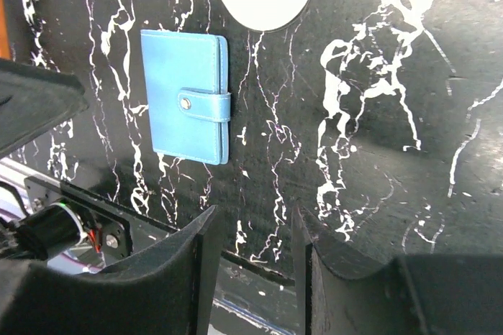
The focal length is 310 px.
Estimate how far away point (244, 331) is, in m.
0.369
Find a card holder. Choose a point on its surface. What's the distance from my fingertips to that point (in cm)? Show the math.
Where the fingertips would meet: pixel (255, 212), depth ≈ 14.9 cm
Card holder: pixel (185, 57), depth ≈ 23.9 cm
Ahead = object depth − fingertip depth = 23.9 − 14.9 = 9.0 cm
Right of the fingertips ≈ -5.9 cm
Down from the fingertips ≈ -10.8 cm
Distance = √(ahead² + right² + down²) = √(9.0² + (-5.9)² + (-10.8)²) = 15.2 cm
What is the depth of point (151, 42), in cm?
24.6
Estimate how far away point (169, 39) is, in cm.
23.9
